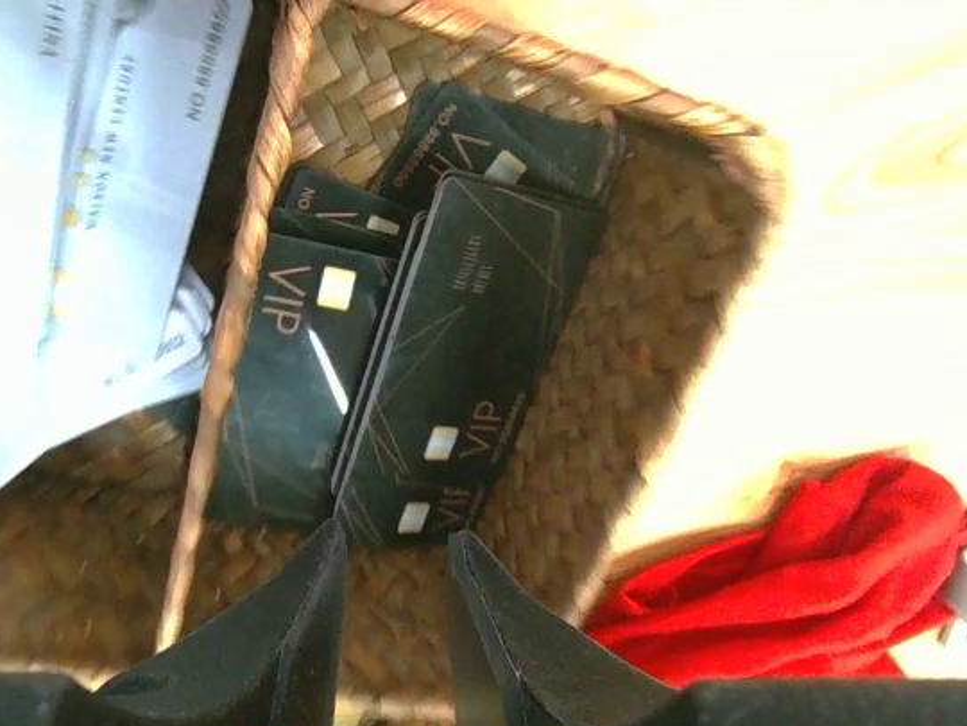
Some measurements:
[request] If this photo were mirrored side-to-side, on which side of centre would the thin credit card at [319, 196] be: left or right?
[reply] Right.
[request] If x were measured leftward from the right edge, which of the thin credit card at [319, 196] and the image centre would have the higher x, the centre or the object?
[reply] The object.
